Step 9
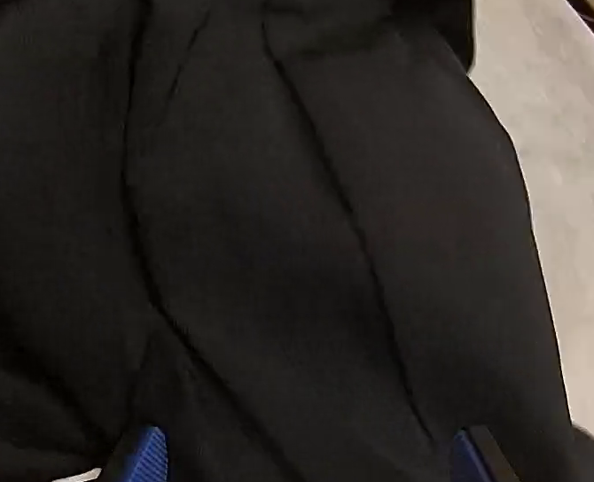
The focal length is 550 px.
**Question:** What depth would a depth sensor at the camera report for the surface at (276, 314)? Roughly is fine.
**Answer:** The camera is 16 centimetres from the surface at (276, 314).

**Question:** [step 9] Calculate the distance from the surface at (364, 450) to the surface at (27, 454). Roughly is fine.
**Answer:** My estimate is 10 centimetres.

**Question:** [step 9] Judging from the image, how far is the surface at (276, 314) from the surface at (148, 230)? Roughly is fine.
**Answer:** ~4 centimetres

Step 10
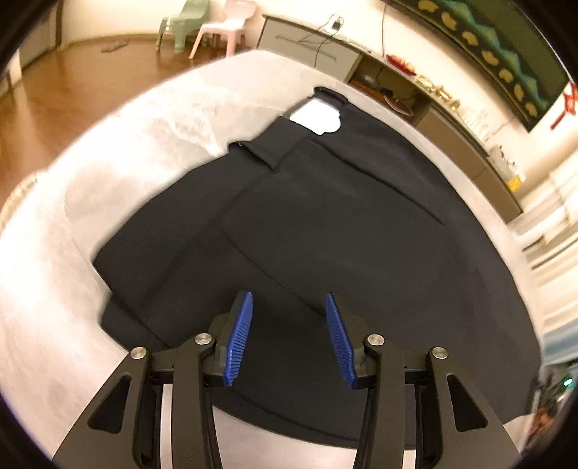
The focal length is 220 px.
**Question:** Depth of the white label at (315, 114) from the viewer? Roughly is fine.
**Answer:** Its depth is about 24 centimetres.

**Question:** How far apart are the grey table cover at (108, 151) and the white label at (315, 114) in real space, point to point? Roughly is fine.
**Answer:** I'd say 23 centimetres.

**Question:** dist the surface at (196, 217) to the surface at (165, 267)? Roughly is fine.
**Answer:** It comes to 4 centimetres.

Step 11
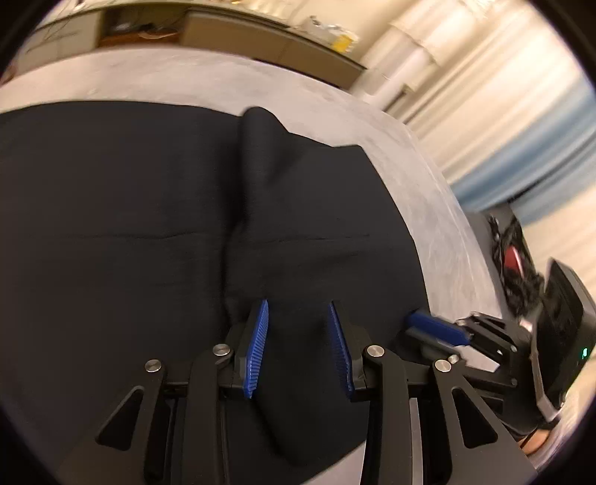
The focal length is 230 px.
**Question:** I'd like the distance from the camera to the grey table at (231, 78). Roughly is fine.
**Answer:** 25 centimetres or so.

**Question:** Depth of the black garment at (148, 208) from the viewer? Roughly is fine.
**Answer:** Roughly 13 centimetres from the viewpoint.

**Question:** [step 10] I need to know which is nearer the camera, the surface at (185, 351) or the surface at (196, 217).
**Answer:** That's the surface at (185, 351).

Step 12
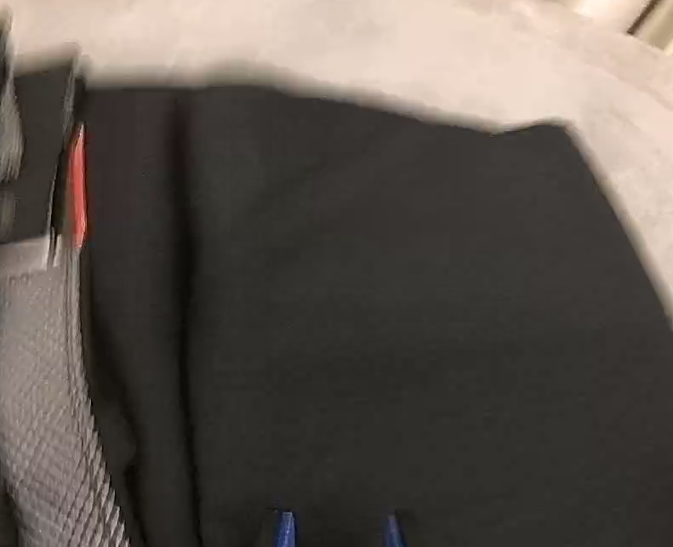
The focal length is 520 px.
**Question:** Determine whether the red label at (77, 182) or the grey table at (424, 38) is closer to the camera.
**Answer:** The red label sits closer.

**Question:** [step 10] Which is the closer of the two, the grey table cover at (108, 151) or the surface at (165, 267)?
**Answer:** The surface at (165, 267) is nearer.

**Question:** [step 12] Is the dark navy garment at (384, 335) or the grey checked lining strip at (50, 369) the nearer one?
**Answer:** Should be the grey checked lining strip.

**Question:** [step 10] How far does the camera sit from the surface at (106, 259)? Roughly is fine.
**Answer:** Looks like 11 centimetres.

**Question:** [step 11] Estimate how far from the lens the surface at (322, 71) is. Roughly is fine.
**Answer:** Somewhere near 120 centimetres.

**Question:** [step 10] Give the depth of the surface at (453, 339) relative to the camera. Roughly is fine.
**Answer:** I'd estimate 16 centimetres.

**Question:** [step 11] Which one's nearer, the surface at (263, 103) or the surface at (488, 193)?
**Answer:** The nearer one is the surface at (263, 103).

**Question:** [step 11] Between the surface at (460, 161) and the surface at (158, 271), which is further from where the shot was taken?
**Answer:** Looks like the surface at (460, 161).

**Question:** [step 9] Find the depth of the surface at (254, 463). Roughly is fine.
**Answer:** I'd estimate 15 centimetres.

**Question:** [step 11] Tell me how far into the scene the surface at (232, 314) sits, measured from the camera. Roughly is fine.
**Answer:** Close to 13 centimetres.

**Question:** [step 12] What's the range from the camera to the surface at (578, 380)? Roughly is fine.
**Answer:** Its depth is about 19 centimetres.

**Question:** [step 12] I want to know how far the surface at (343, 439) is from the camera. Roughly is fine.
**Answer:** It's about 16 centimetres away.

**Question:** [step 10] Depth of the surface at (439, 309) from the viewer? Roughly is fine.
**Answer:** Its depth is about 17 centimetres.

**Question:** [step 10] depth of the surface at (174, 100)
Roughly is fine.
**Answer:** Approximately 19 centimetres.

